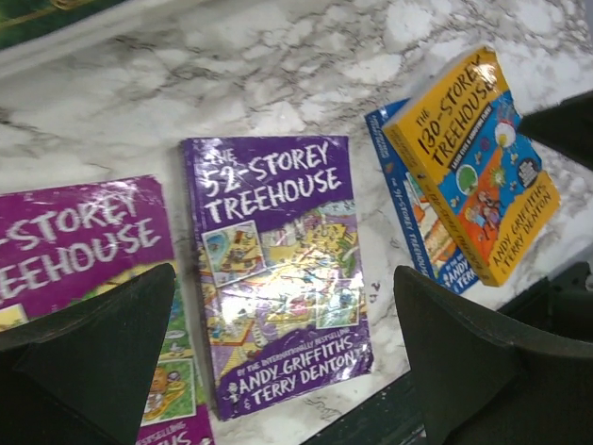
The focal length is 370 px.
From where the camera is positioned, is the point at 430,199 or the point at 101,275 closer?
the point at 101,275

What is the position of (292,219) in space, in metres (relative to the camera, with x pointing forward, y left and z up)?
(0.282, 0.003, 0.002)

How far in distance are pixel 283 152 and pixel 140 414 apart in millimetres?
203

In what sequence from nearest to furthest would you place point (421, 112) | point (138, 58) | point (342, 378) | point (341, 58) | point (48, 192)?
point (48, 192) < point (138, 58) < point (342, 378) < point (421, 112) < point (341, 58)

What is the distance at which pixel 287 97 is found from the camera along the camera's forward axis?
0.311m

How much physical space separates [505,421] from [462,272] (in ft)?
1.052

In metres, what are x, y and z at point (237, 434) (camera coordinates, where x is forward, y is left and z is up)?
(0.277, 0.045, -0.161)

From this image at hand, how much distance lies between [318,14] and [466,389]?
1.093 feet

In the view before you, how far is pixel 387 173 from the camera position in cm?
35.0

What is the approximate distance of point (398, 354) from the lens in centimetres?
35.3

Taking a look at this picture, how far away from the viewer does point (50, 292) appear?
20.6 centimetres

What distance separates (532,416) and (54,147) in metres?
0.270

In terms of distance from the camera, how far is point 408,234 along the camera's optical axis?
1.169ft

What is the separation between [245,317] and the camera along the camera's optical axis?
262 mm

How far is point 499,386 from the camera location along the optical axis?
0.071m

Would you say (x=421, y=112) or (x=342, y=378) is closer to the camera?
(x=342, y=378)

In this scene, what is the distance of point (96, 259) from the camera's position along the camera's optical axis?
0.215 meters

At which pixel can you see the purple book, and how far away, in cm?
(269,232), 27.3 cm
